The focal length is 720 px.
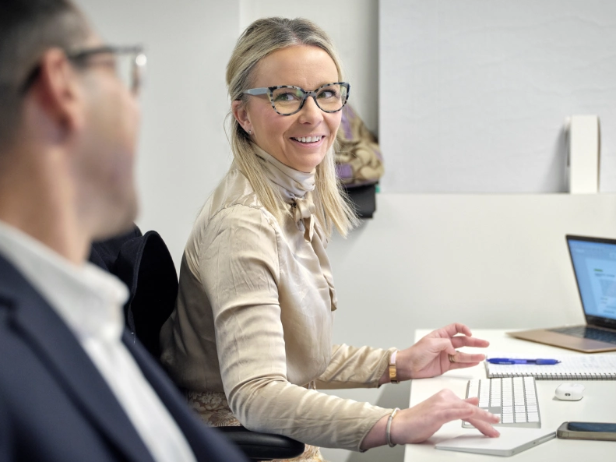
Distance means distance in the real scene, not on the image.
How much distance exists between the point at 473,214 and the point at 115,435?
209 cm

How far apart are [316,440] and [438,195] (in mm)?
1407

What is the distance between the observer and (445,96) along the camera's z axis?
2.53 meters

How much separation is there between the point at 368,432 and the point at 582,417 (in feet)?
1.37

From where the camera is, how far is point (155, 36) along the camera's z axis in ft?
8.37

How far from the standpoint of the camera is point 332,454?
2498mm

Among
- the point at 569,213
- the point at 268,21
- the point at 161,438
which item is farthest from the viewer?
the point at 569,213

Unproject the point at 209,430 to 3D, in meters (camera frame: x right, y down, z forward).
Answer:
(-0.09, 0.19, 0.68)

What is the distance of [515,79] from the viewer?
249cm

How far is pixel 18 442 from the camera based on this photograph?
469 millimetres

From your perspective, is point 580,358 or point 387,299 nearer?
point 580,358

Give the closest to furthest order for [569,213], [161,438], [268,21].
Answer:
[161,438] < [268,21] < [569,213]

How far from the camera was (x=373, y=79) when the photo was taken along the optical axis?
262 centimetres

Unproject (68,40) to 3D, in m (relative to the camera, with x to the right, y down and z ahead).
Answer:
(-0.18, -0.14, 0.53)

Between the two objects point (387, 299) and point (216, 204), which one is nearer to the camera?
point (216, 204)

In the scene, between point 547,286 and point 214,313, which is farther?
point 547,286

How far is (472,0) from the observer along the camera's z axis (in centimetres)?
249

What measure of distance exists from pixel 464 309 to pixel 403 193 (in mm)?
459

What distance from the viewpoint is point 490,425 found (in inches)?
46.6

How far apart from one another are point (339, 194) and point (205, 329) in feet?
2.12

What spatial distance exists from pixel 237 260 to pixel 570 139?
155 centimetres

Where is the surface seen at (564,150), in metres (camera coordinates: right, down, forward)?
(0.89, -0.28, 2.50)

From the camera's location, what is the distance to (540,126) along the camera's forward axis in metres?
2.49
